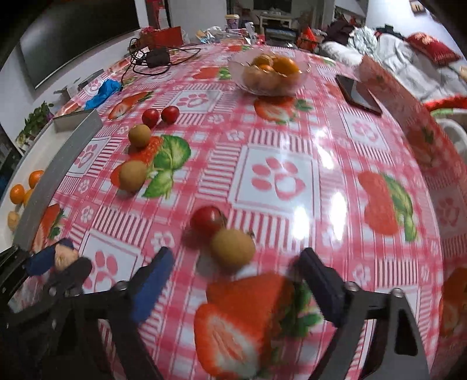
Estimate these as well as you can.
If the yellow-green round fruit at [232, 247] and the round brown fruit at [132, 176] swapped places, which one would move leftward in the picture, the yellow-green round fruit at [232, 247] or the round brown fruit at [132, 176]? the yellow-green round fruit
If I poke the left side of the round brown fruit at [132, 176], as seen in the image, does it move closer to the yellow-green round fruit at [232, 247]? yes
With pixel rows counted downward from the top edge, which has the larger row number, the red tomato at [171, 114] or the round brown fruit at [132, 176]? the round brown fruit
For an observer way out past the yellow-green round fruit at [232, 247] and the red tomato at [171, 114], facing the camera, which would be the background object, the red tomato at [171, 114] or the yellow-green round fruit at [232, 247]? the yellow-green round fruit
